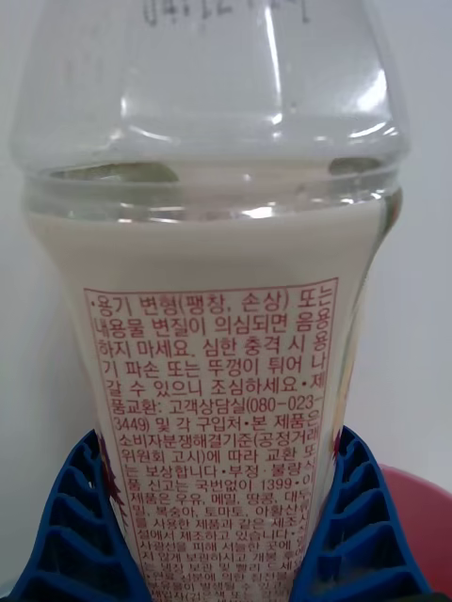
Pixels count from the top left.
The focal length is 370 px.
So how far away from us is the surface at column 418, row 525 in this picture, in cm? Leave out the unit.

25

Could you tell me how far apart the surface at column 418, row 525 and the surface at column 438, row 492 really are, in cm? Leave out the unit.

3

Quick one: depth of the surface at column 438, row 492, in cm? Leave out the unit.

25

